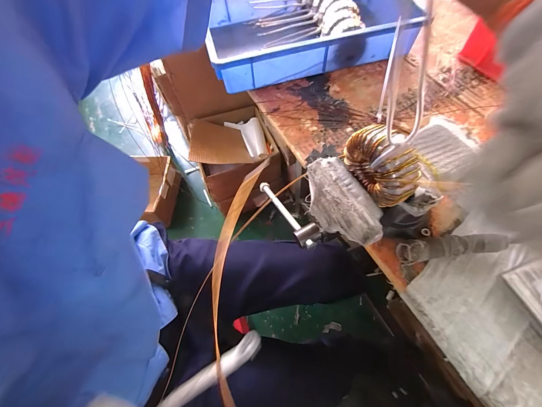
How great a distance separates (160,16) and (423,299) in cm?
41.0

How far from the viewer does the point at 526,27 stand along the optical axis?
0.11m

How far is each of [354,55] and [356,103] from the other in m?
0.11

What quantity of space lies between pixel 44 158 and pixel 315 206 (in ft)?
0.78

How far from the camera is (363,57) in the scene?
1.748 ft

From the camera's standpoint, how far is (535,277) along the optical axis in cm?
30.5

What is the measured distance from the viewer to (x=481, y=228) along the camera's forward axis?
34.6cm

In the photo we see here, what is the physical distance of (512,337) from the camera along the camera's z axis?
0.966 feet

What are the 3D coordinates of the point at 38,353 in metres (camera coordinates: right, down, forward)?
(-0.206, 0.132, 0.226)

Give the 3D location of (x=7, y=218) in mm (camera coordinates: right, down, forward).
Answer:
(-186, 11, 180)

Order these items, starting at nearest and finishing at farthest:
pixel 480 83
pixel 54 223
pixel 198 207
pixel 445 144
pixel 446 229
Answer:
pixel 54 223 < pixel 445 144 < pixel 446 229 < pixel 480 83 < pixel 198 207

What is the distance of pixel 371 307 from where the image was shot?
3.230ft

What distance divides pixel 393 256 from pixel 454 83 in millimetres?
400

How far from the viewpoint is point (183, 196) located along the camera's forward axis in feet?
4.37

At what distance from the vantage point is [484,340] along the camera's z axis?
0.30 meters

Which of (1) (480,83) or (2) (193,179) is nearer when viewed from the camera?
(1) (480,83)

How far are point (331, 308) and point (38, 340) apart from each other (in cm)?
95.9

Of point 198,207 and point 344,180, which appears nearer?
point 344,180

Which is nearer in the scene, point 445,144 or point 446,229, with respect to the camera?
point 445,144

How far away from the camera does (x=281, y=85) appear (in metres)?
0.54

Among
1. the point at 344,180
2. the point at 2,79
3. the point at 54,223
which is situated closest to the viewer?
the point at 2,79

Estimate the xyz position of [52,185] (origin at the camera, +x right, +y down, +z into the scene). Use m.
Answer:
(-0.161, -0.013, 0.188)

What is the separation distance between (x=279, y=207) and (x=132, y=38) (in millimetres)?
244
